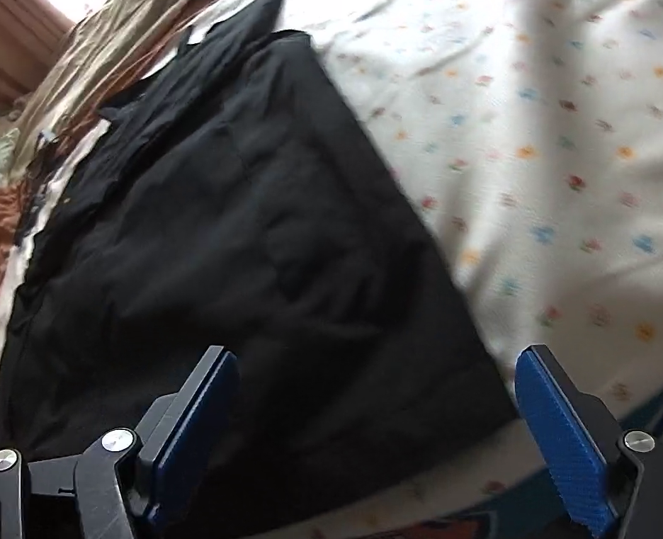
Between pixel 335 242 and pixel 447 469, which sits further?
pixel 335 242

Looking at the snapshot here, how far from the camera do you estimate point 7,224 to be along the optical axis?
3.113ft

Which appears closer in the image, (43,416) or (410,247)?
(410,247)

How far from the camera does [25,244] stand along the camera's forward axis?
78.9cm

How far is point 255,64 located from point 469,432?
1.068ft

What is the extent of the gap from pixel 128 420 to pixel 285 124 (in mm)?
210

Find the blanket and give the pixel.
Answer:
[616,91]

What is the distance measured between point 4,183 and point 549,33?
1.399 meters

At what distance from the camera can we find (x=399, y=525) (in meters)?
0.152

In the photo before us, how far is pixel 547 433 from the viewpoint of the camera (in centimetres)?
8.5

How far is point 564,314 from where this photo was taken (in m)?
0.139

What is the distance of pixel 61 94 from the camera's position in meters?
1.132

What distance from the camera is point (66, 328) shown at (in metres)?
0.324

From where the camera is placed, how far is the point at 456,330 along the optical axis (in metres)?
0.156

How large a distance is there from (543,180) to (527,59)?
0.078m

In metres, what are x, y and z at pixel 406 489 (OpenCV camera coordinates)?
(0.027, 0.085, 0.152)

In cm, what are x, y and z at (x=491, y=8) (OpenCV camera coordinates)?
(9.7, -16.2, 22.5)
